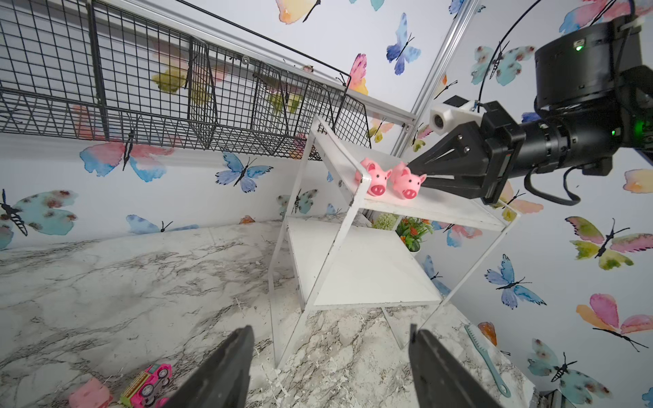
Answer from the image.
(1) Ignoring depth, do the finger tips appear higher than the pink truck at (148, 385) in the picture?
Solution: Yes.
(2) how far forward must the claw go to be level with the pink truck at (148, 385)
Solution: 107 millimeters.
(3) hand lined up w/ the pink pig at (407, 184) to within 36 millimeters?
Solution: No.
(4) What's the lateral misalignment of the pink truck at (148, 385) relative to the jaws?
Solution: Left by 238 millimeters.
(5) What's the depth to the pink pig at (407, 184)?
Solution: 251 millimeters.
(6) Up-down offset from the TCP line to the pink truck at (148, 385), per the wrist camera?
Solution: Down by 241 millimeters.
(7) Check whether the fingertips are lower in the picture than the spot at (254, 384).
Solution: No.
